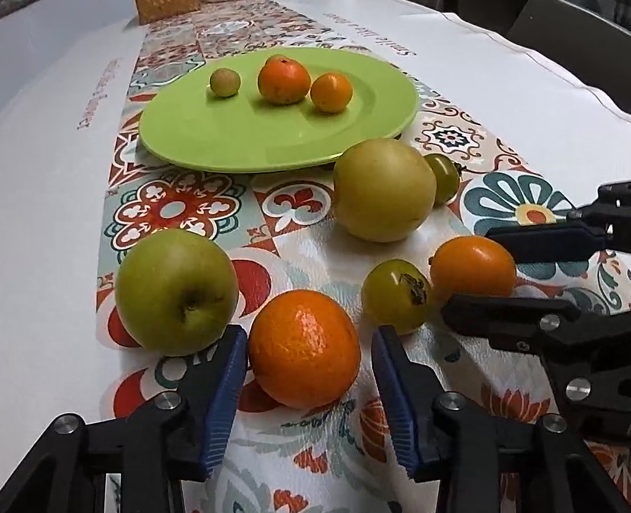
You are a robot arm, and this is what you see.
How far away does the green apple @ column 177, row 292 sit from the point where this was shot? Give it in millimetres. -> 114 mm.
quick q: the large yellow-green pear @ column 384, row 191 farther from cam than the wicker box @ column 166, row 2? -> No.
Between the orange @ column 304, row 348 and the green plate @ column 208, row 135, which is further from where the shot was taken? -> The green plate.
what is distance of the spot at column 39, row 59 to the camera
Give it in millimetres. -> 1234 mm.
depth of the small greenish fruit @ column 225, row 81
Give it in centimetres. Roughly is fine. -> 27 cm.
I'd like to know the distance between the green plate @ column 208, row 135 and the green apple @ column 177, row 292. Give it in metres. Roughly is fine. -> 0.16 m.
